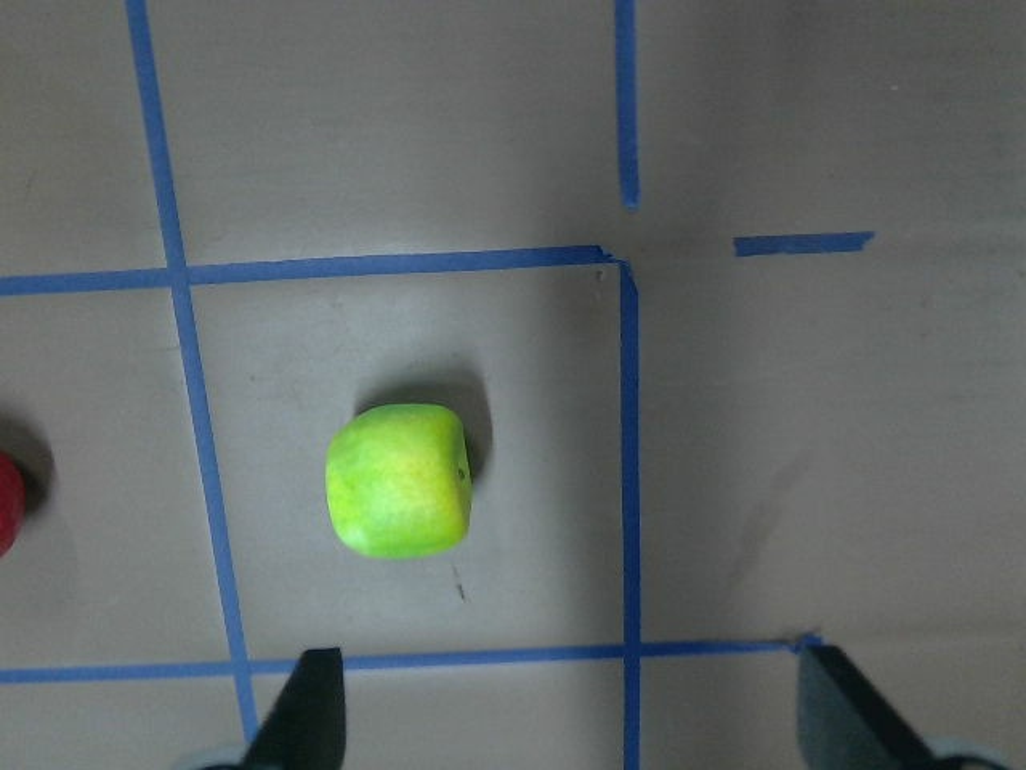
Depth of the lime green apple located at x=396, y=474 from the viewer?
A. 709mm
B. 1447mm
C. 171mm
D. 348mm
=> D.
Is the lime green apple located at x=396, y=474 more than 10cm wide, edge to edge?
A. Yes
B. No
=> B.
